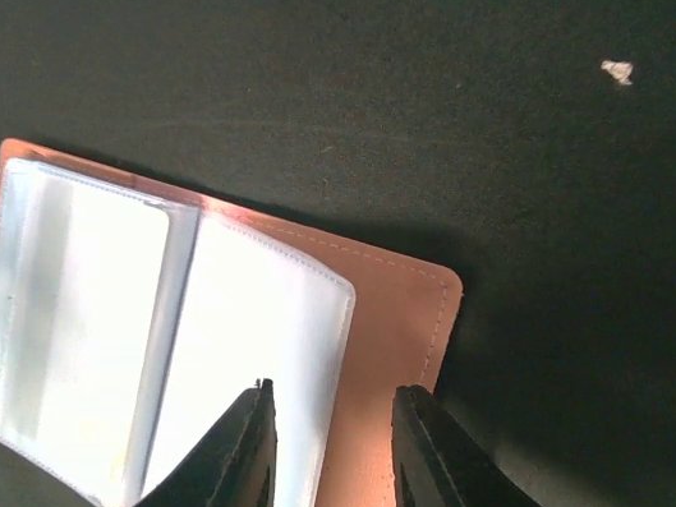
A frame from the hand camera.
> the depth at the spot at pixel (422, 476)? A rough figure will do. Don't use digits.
eight centimetres
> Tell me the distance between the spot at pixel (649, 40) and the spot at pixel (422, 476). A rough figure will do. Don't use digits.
ten centimetres
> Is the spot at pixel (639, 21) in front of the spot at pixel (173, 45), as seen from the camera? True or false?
true
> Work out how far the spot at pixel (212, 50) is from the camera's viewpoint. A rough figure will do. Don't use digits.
fourteen centimetres
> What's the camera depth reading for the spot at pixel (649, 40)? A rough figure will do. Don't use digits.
ten centimetres
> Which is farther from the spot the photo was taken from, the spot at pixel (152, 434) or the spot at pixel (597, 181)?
the spot at pixel (152, 434)
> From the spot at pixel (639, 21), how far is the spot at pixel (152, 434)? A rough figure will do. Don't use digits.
sixteen centimetres
